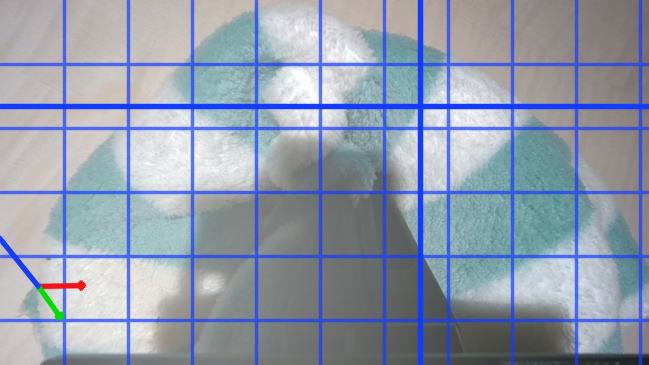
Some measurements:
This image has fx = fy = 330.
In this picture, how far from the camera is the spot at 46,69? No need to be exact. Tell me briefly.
144 millimetres, roughly.

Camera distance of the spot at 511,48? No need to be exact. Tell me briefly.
That's 163 millimetres.

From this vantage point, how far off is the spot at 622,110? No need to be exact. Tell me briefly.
Approximately 165 millimetres.

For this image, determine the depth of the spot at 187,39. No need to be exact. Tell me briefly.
Its depth is about 150 millimetres.

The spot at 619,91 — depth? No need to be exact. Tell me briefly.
It's roughly 166 millimetres from the lens.

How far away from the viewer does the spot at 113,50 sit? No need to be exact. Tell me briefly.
The camera is 147 millimetres from the spot at 113,50.

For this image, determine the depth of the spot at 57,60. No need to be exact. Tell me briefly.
About 145 millimetres.

